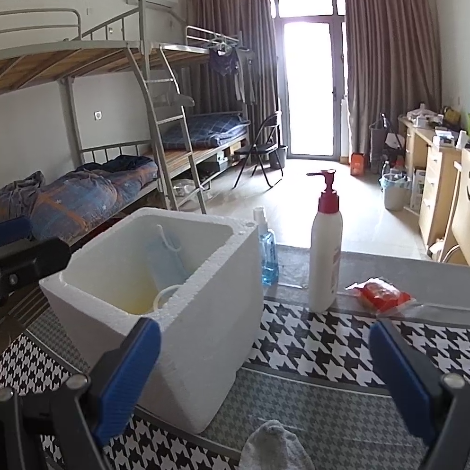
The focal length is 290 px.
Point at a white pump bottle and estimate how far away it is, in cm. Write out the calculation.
Position in the image: (325, 246)
Edge pixels: (310, 241), (341, 242)
Size in the image = √((341 - 310)² + (242 - 241)²) = 31 px
Real size ≈ 3.9 cm
Depth = focal length · real size / size in the image = 290 · 3.9 / 31 = 36.5 cm
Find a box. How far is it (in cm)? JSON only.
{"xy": [212, 313], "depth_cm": 23.2}
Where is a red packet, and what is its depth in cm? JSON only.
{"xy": [380, 294], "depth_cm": 38.9}
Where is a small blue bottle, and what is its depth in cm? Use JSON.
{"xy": [269, 251], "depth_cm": 44.3}
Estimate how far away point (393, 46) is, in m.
2.646
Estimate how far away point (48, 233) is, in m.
1.108
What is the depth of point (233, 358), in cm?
29.3
